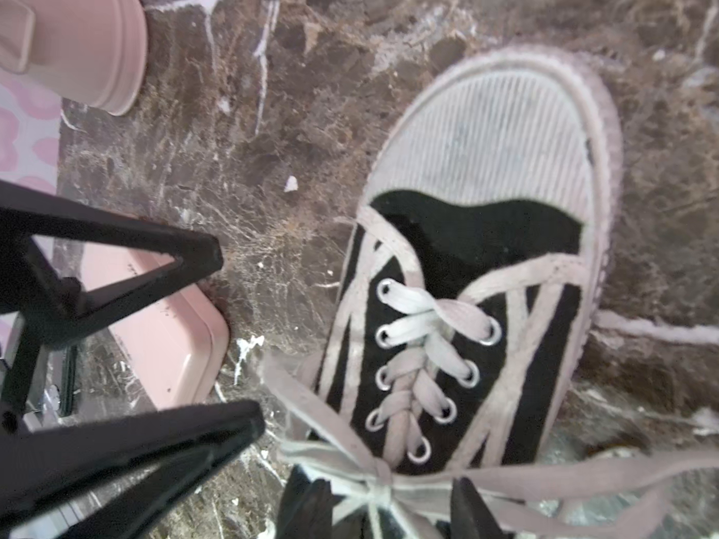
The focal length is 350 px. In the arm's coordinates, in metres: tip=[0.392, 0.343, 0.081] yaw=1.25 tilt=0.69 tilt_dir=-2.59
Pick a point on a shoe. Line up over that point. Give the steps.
Shoe: at (428, 398)
Spot straight below the gripper: (406, 480)
Gap right in the picture: about 0.000 m
Gap up in the picture: about 0.019 m
Picture right, in the arm's axes = (cos(yaw), sin(yaw)) = (cos(1.25), sin(1.25)) = (0.315, 0.949)
Picture up, in the arm's axes = (-sin(yaw), cos(yaw)) = (-0.949, 0.315)
Move = gap right * picture right + gap up * picture up = 0.000 * (0.315, 0.949) + 0.019 * (-0.949, 0.315) = (-0.018, 0.006) m
Target = tip + move = (0.392, 0.343) + (-0.018, 0.006) = (0.374, 0.349) m
Distance to move = sqrt((-0.018)^2 + 0.006^2) = 0.019 m
Lined up before moving (within 0.02 m)? 0.019 < 0.02, so yes
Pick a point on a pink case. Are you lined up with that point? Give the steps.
Pink case: at (173, 339)
Spot straight below the gripper: (406, 480)
Gap right in the picture: about -0.187 m
Gap up in the picture: about 0.022 m
Picture right, in the arm's axes = (cos(yaw), sin(yaw)) = (cos(1.25), sin(1.25)) = (0.315, 0.949)
Picture up, in the arm's axes = (-sin(yaw), cos(yaw)) = (-0.949, 0.315)
Move = gap right * picture right + gap up * picture up = -0.187 * (0.315, 0.949) + 0.022 * (-0.949, 0.315) = (-0.080, -0.171) m
Target = tip + move = (0.392, 0.343) + (-0.080, -0.171) = (0.312, 0.172) m
Distance to move = sqrt((-0.080)^2 + (-0.171)^2) = 0.189 m
Lined up (within 0.02 m)? 0.189 >= 0.02, so no
